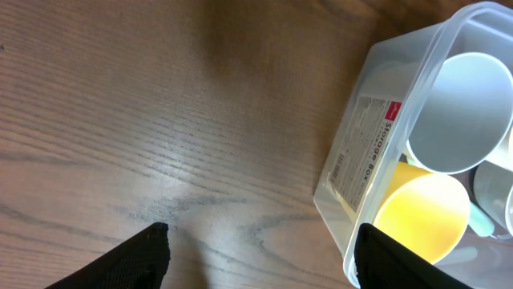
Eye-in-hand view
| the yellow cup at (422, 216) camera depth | 20.4 centimeters. |
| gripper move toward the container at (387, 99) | Right: 8.9 centimeters, up: 2.1 centimeters, forward: 10.3 centimeters. |
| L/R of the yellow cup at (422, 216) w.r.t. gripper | Right. |
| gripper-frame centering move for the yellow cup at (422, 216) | Right: 13.0 centimeters, down: 6.8 centimeters. |
